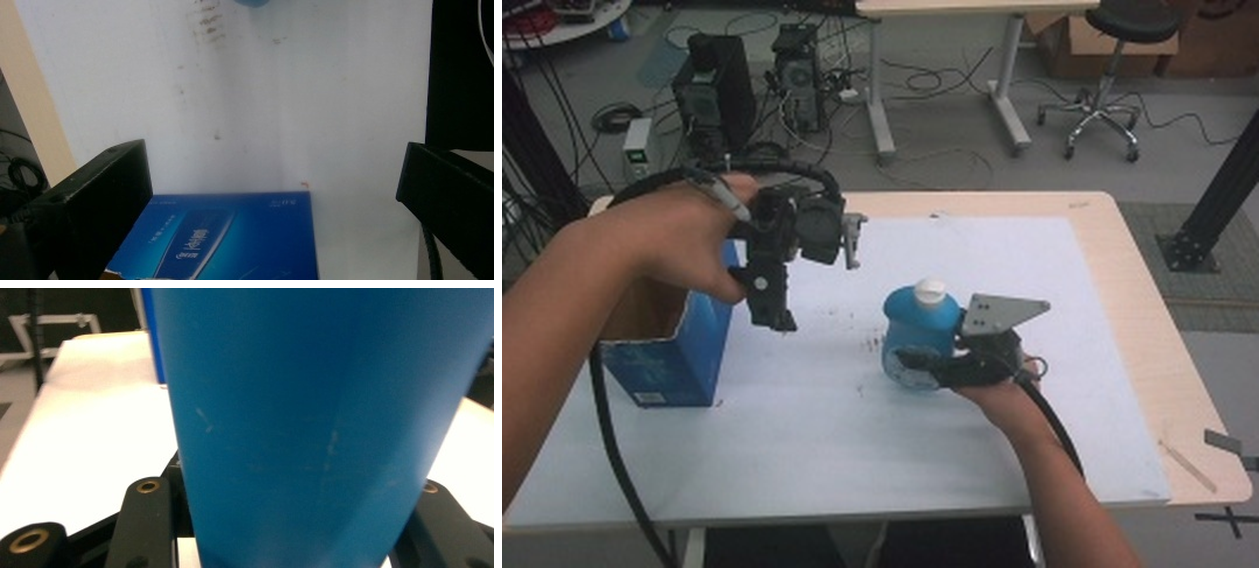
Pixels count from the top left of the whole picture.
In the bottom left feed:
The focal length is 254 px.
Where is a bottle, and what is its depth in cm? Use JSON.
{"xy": [315, 405], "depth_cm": 4.0}
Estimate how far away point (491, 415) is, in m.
0.367
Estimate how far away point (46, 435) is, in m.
0.251
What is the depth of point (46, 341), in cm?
165.9
